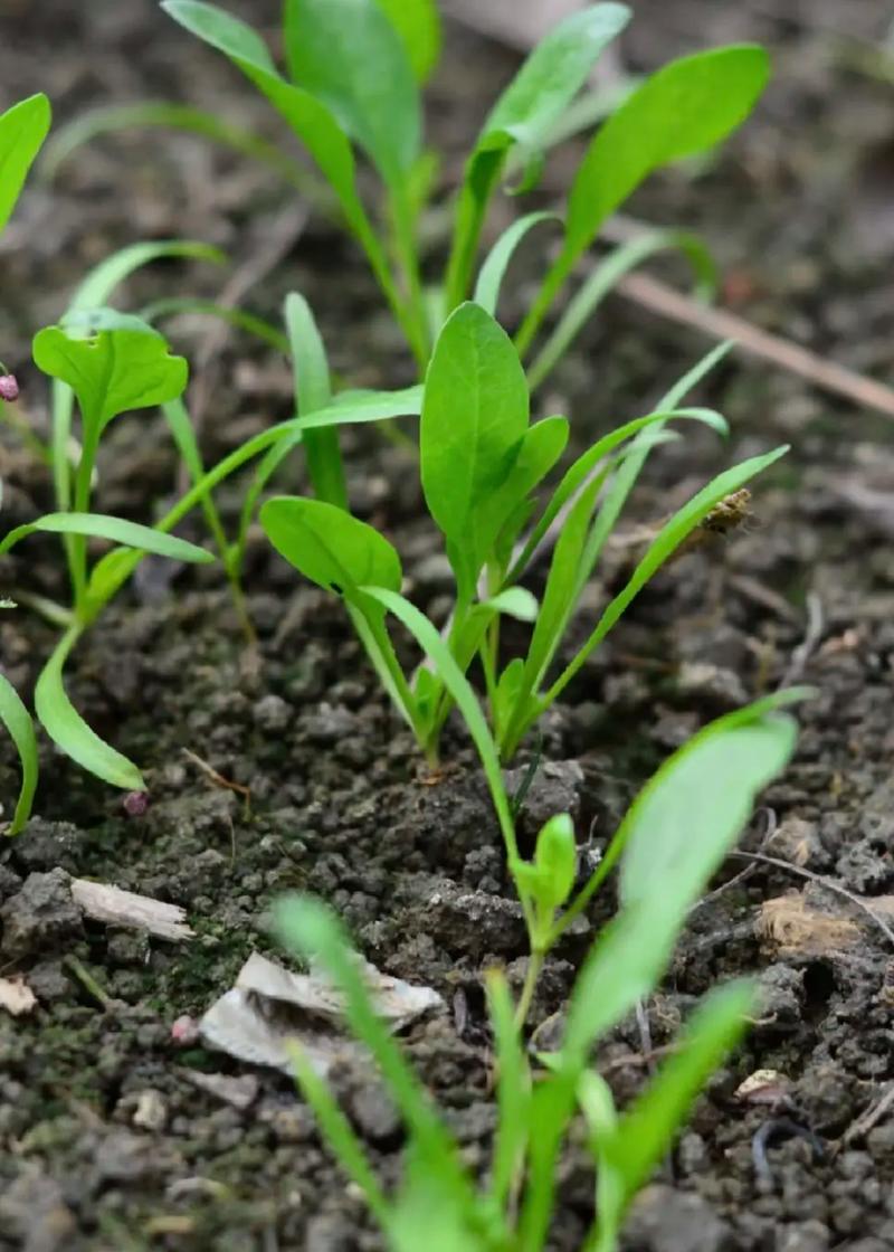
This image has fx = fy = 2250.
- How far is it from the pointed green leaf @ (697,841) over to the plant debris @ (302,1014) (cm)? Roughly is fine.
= 5
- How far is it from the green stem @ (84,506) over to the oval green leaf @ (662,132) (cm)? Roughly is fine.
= 9
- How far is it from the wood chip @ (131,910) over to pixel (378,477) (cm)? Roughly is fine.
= 8
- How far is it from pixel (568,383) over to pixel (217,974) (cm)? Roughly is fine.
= 12
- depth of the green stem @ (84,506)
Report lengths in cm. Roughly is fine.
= 26
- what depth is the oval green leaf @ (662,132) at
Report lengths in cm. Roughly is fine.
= 28
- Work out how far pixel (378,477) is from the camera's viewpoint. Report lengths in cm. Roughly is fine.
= 30
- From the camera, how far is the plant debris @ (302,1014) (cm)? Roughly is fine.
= 23
